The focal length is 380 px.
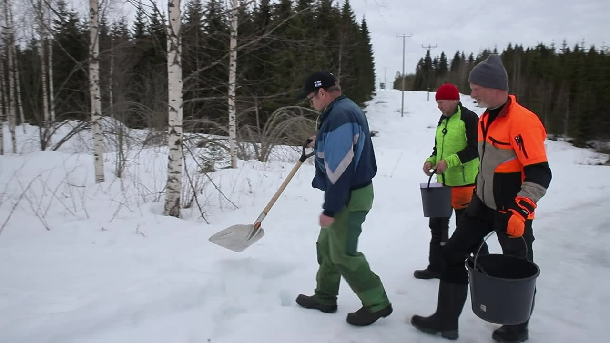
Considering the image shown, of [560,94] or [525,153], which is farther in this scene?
[560,94]

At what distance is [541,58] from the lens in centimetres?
4591

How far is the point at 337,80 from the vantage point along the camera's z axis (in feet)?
9.45

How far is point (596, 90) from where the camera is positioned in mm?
32250

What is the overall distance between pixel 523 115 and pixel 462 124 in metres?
1.17

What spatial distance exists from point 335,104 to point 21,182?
5.95 meters

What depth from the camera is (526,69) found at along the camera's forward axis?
45.9 m

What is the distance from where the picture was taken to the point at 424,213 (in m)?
3.69

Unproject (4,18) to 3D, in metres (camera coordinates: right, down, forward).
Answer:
(-9.31, -4.73, 11.82)

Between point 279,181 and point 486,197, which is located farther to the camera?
point 279,181

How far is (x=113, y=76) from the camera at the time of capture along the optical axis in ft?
52.2

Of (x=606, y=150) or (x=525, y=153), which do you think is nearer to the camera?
(x=525, y=153)

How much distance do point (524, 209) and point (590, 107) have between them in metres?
37.9

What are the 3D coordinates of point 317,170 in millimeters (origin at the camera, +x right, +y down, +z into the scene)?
(94, -9, 2961)

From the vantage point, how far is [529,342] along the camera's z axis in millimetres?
2742

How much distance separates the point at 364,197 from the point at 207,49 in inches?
435

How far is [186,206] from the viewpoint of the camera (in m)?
5.46

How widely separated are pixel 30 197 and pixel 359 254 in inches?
194

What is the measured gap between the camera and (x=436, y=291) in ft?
11.8

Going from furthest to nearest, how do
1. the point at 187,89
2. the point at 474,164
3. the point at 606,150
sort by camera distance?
the point at 606,150 > the point at 187,89 > the point at 474,164

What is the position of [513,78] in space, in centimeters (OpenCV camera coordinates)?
(2586, -1152, 4741)

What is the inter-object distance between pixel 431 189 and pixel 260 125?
59.7ft

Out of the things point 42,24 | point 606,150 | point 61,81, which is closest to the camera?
point 42,24
